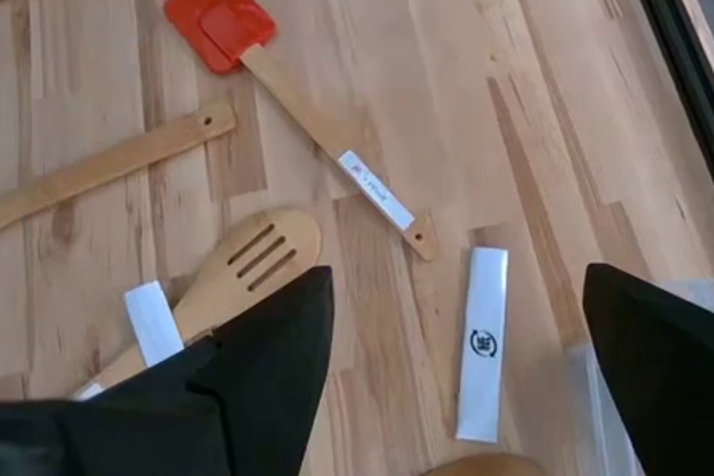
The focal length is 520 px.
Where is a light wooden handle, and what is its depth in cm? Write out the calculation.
Pixel: (208, 122)
Edges: (1, 213), (232, 112)
Size in the image = √((232 - 1)² + (213 - 112)²) = 252 px
Physical size ≈ 18.5 cm
Depth = focal length × physical size / size in the image = 520 × 18.5 / 252 = 38.2 cm
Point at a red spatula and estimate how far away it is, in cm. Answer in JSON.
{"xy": [226, 26], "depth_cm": 41.5}
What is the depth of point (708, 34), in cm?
41.1
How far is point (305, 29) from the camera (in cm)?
42.2
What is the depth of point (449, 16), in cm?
42.1
